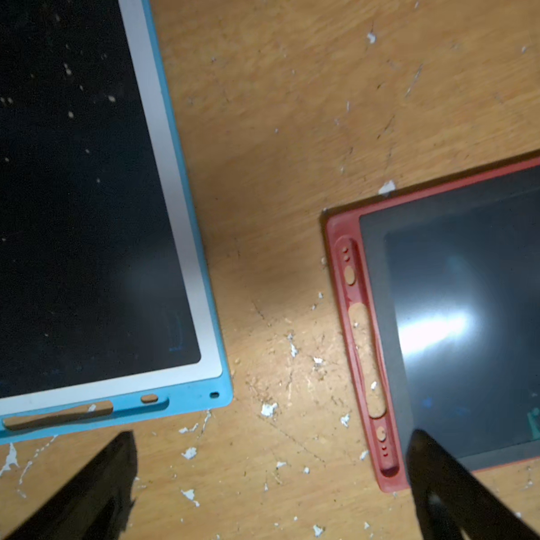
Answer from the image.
Prompt: Calculate the end-effector-frame translation, excluding approach, that aligns the gripper with the blue tablet seen at (9, 211). Roughly is fine. Answer in a sentence.
Response: Go 11 cm left and 5 cm up.

Prompt: Please estimate how far the blue tablet seen at (9, 211) lies ahead of the gripper tips along its pointing axis. Roughly is fine. Tell me briefly.
Response: Still 7 cm.

